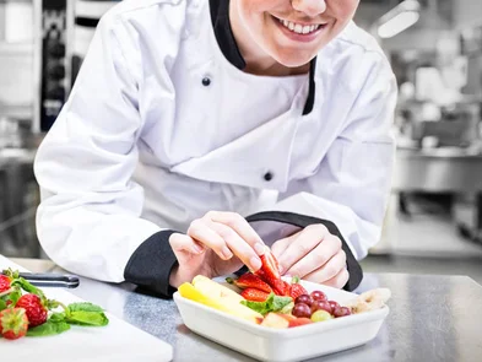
approx. length of the fresh herb leaf at (x=269, y=304)	4.7 cm
deeper of the fresh herb leaf at (x=269, y=304) and the black cuff at (x=307, y=222)	the black cuff
the black cuff at (x=307, y=222) width across	14.3 cm
